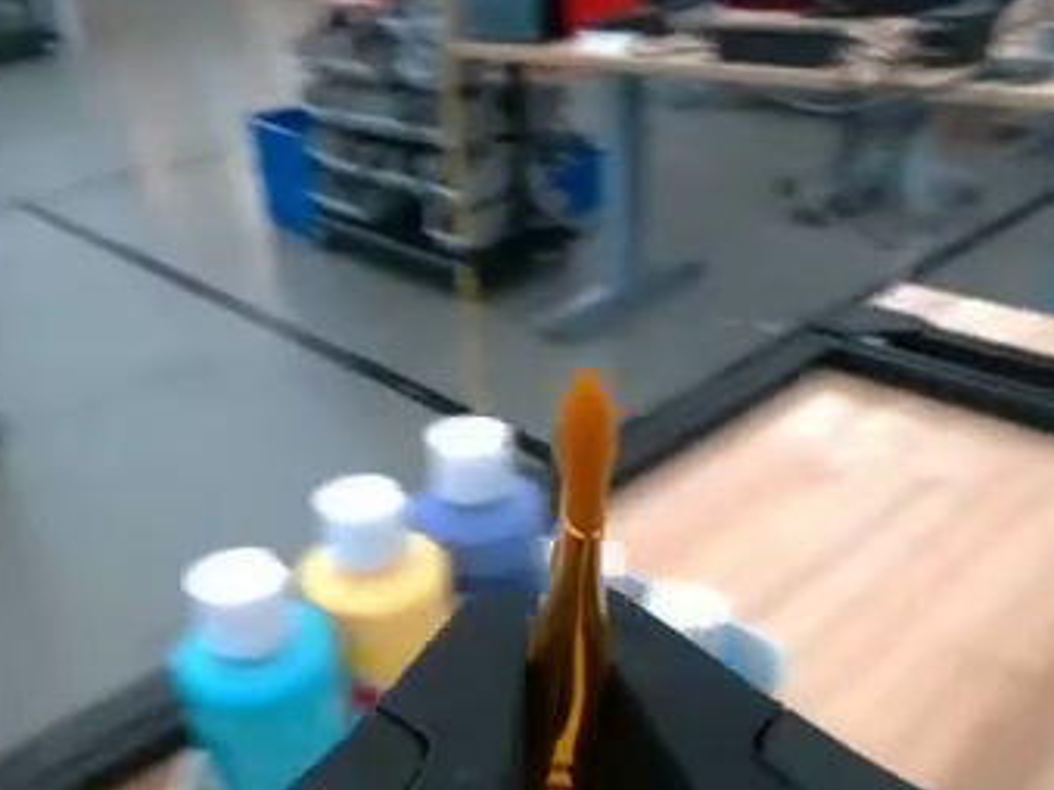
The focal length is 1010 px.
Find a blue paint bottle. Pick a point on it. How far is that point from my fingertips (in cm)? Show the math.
Where the fingertips would meet: pixel (552, 639), depth: about 11.0 cm
Blue paint bottle: pixel (259, 673), depth: about 29.5 cm
Ahead = object depth - fingertip depth = 29.5 - 11.0 = 18.5 cm
Right of the fingertips: about -6.8 cm
Down from the fingertips: about 4.2 cm
Straight-line distance = sqrt(ahead^2 + right^2 + down^2) = sqrt(18.5^2 + (-6.8)^2 + 4.2^2) = 20.2 cm
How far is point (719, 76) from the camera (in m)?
2.135
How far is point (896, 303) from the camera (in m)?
0.818
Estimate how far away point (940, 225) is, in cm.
336.4
